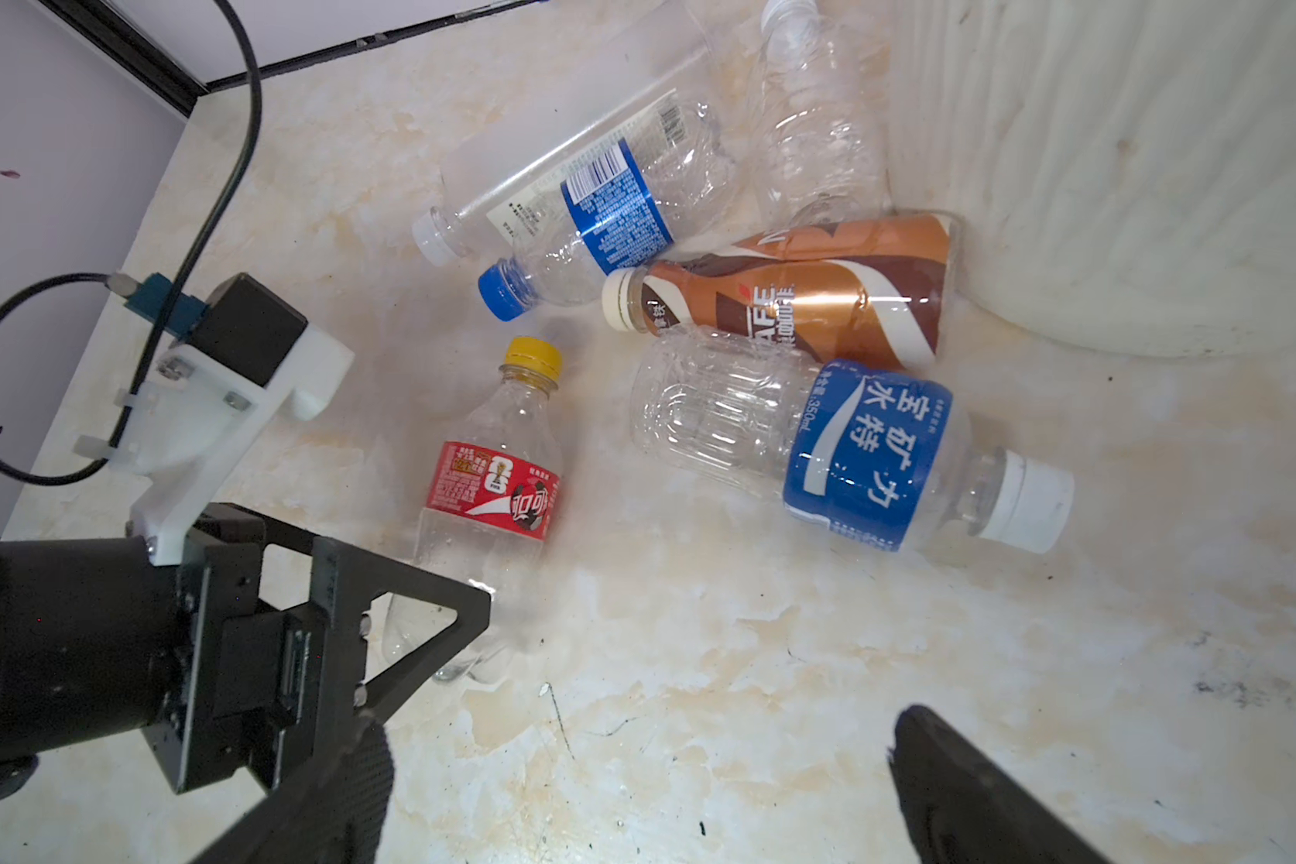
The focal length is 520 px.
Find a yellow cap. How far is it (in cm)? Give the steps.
Pixel: (529, 353)
Opposite edges: (509, 347), (562, 366)
Apparent span = sqrt((562 - 509)^2 + (366 - 347)^2) = 56 px
Physical span ≈ 2.9 cm
Distance from the camera = focal length * physical span / apparent span = 520 * 2.9 / 56 = 26.9 cm
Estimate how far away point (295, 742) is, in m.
0.155
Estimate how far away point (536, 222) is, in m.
0.309
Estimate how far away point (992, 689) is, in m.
0.202
